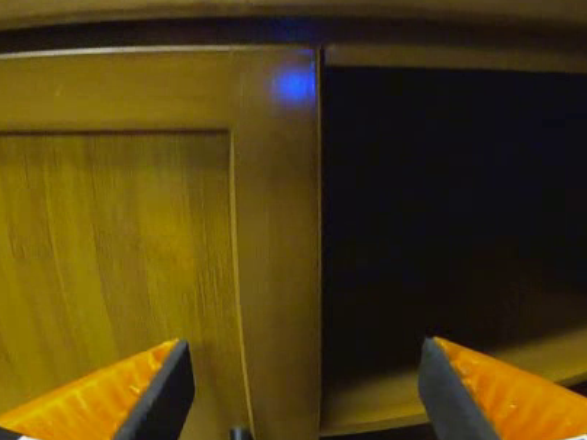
What's the camera depth reading for the shelf seen at column 528, row 355?

About 10 in.

Now find how far the shelf seen at column 528, row 355 is from the point at column 150, row 368.

About 9 in.

Estimate how far from the lens the point at column 115, row 45 is.

About 6 in.

what is distance of the point at column 150, row 368 to the camera

About 6 in.

